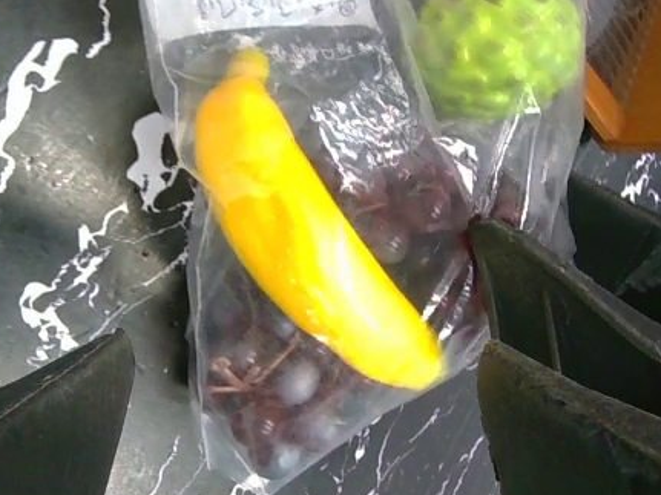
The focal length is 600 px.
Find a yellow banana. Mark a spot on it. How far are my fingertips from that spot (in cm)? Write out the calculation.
Where the fingertips would meet: pixel (300, 347), depth ≈ 14.9 cm
Yellow banana: pixel (296, 259), depth ≈ 19.9 cm
Ahead = object depth - fingertip depth = 19.9 - 14.9 = 5.0 cm
Right of the fingertips ≈ -0.2 cm
Down from the fingertips ≈ -2.3 cm
Distance = sqrt(ahead^2 + right^2 + down^2) = sqrt(5.0^2 + (-0.2)^2 + (-2.3)^2) = 5.5 cm
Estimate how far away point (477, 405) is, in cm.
38.2
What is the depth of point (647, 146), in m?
0.361
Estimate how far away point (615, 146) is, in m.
0.378
